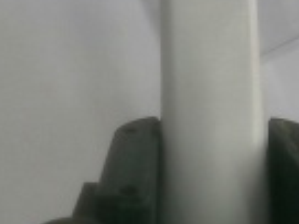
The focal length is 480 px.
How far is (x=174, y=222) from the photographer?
8.4 centimetres

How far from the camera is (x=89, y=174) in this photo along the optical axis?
19.0 cm

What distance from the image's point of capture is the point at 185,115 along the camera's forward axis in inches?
3.19

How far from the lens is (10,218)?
162 millimetres

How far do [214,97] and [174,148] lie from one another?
0.036 feet

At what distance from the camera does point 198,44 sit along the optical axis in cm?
8.1

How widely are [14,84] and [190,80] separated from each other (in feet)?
0.375

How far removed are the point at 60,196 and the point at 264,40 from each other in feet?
0.403

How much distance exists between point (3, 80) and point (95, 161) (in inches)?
1.88

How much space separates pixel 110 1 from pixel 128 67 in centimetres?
3.4

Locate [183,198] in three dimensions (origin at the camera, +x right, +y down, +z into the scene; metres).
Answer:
(0.006, 0.015, 0.082)

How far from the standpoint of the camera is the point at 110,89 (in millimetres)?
212

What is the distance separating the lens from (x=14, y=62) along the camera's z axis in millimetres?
183

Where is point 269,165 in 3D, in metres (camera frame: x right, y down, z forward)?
(0.022, 0.010, 0.084)

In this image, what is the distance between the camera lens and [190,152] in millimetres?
81

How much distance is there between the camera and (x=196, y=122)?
0.080m

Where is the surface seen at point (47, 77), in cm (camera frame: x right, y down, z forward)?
(-4.0, -1.3, 19.2)
